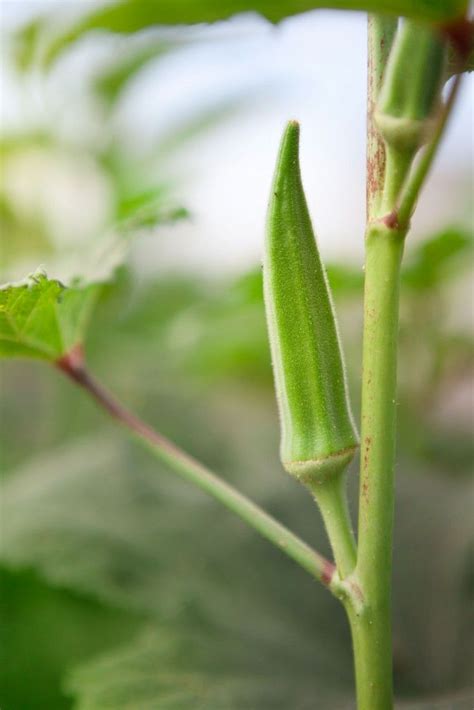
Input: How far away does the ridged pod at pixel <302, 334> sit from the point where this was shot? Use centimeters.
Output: Approximately 32.5 centimetres.
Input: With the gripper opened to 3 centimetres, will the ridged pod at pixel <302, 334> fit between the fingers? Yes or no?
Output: Yes.
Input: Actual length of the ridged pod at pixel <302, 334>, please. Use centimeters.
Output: Probably 9.0 centimetres.
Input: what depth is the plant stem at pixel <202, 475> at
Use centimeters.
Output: 34.8 centimetres.
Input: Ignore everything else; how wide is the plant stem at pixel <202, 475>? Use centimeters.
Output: 0.5 centimetres, roughly.
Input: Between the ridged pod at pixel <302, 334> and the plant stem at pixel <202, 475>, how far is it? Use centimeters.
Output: It's about 5.1 centimetres.
